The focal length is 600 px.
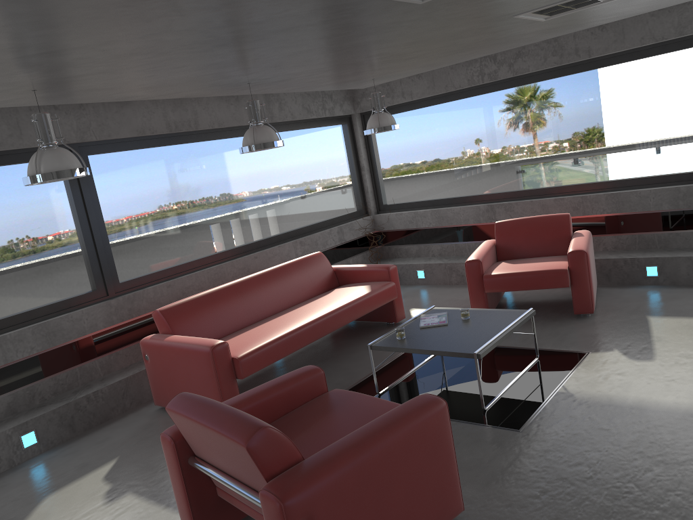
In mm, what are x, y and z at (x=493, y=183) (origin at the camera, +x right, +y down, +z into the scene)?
(1913, -998, 7801)

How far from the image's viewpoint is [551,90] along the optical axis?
707 cm

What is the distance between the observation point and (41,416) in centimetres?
489

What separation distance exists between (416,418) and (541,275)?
3301 mm

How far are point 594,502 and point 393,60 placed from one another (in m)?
3.83

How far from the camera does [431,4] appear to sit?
3.34 metres

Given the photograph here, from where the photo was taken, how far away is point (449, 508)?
9.73 feet

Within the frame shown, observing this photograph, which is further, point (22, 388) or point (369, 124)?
point (369, 124)

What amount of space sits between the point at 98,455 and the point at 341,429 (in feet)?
8.11

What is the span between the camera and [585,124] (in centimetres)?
692

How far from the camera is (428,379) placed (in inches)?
195

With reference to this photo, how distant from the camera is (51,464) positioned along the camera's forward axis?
4.64 metres

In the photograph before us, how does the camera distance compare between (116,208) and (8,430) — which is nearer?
(8,430)

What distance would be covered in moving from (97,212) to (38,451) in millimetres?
2186

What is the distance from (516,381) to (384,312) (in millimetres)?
2221

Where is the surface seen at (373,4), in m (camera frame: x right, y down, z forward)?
(0.14, -1.32, 3.10)

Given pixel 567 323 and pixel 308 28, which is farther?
pixel 567 323

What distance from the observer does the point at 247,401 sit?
3.39 m

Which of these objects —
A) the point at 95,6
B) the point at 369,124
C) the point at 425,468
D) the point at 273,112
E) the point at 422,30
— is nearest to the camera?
the point at 95,6

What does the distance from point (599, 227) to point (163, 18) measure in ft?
18.7

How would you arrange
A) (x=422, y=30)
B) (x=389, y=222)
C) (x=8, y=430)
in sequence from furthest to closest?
(x=389, y=222) > (x=8, y=430) > (x=422, y=30)

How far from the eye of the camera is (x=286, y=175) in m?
7.77

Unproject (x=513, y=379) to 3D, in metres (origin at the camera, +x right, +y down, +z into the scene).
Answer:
(1.29, 0.92, 4.64)
